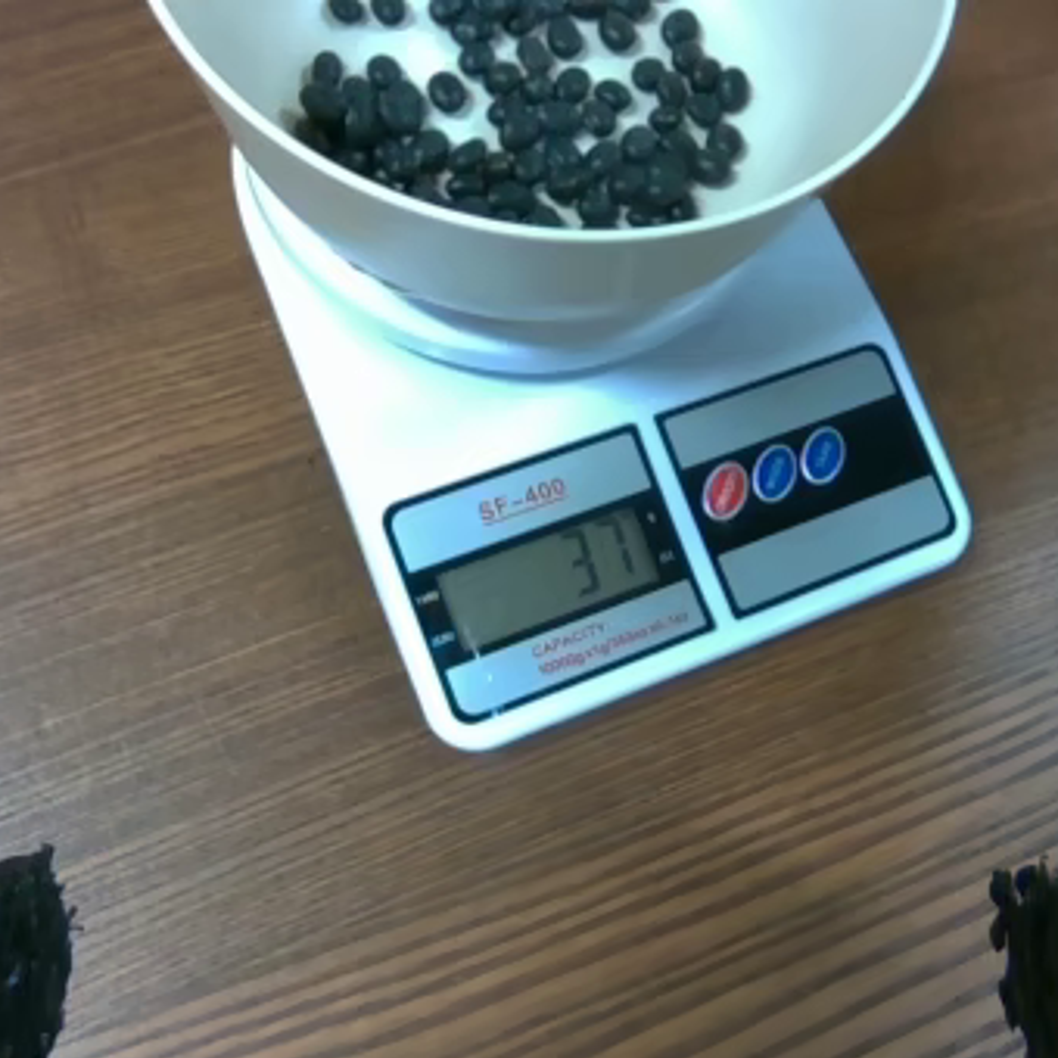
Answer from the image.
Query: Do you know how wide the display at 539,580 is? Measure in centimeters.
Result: about 2.0 centimeters
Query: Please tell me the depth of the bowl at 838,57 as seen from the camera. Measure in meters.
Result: about 0.239 meters
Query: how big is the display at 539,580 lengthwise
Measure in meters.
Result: about 0.051 meters
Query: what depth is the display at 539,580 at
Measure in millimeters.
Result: about 246 millimeters
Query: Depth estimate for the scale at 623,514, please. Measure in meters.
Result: about 0.252 meters
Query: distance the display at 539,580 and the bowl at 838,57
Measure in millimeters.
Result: about 144 millimeters
